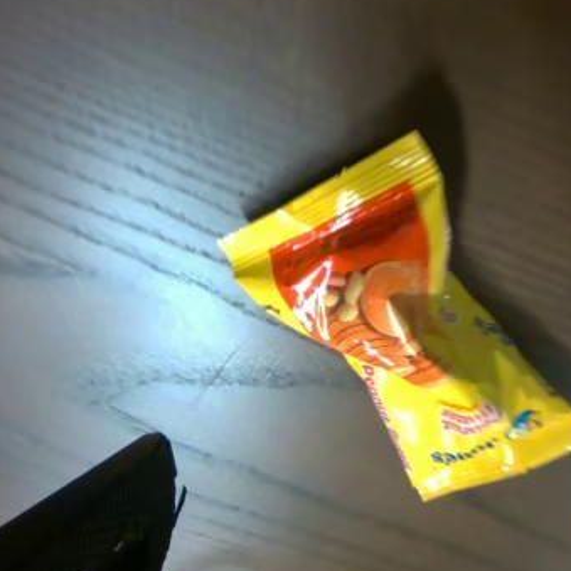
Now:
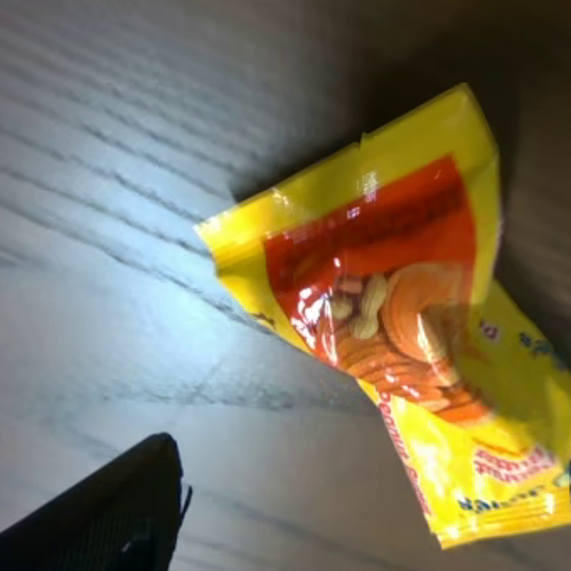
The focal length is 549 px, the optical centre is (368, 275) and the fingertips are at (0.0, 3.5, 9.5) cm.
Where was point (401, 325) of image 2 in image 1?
[375, 309]
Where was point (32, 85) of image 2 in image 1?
[88, 135]
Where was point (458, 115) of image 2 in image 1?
[412, 152]
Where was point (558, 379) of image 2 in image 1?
[505, 352]
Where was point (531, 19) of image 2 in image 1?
[469, 75]
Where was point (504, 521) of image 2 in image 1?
[471, 473]
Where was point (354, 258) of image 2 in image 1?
[338, 260]
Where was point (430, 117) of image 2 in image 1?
[391, 153]
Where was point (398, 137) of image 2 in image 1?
[368, 169]
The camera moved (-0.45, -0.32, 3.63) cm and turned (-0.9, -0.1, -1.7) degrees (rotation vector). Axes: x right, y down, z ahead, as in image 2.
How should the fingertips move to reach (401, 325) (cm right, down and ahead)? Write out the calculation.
In image 1: (375, 309)
Lens distortion: small
With the camera's turn undone = (375, 309) rotated by (0.9, 0.1, 1.7) degrees = (375, 301)
Disparity in x = 375 - 401 = -26 px
Pixels from centre = 375 - 368 = 7 px
Depth = (focal length × move right - pixels from centre × move ahead) / disparity = (549 × (-0.45) - 7 × 3.63) / (-26) = (-247.05 - 25.41) / (-26) = -272.46 / (-26) = 10.5 cm
Right of the camera = (x - centre x) × depth / focal length = (401 - 368) × 10.5 / 549 = 0.6 cm
Down from the camera = (y - centre y) × depth / focal length = (325 - 275) × 10.5 / 549 = 1.0 cm
From the fingertips = (right, down, depth) - fingertips = (0.6, 1.0, 10.5) - (0.0, 3.5, 9.5) = (0.6, -2.5, 1.0) cm
If I closed now, would that point be between the fingertips? no
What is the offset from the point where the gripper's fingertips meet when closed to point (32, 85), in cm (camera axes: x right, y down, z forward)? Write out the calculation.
In image 1: (88, 135)
Lens distortion: small
With the camera's turn undone = (88, 135) rotated by (0.9, 0.1, 1.7) degrees = (92, 118)
Disparity in x = 92 - 32 = 60 px
Pixels from centre = 92 - 368 = -276 px
Depth = (focal length × move right - pixels from centre × move ahead) / disparity = (549 × (-0.45) - (-276) × 3.63) / 60 = (-247.05 - (-1001.88)) / 60 = 754.83 / 60 = 12.6 cm
Right of the camera = (x - centre x) × depth / focal length = (32 - 368) × 12.6 / 549 = -7.7 cm
Down from the camera = (y - centre y) × depth / focal length = (85 - 275) × 12.6 / 549 = -4.4 cm
From the fingertips = (right, down, depth) - fingertips = (-7.7, -4.4, 12.6) - (0.0, 3.5, 9.5) = (-7.7, -7.9, 3.1) cm
If I closed now, would that point be between the fingertips? no
